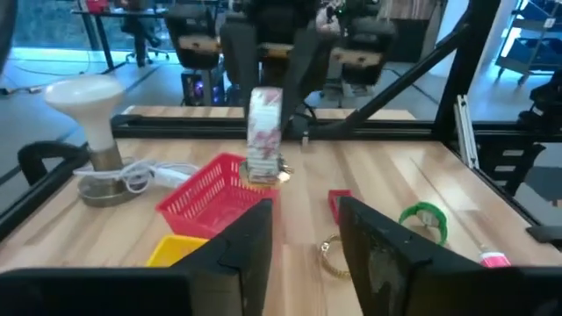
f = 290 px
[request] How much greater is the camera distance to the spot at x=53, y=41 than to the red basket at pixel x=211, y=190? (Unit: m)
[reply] 3.61 m.
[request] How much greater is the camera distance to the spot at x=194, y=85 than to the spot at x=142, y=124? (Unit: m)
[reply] 1.71 m.
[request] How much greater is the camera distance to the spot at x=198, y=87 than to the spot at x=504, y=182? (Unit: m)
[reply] 1.69 m.
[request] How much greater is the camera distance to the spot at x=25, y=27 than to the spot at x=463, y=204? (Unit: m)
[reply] 3.52 m.
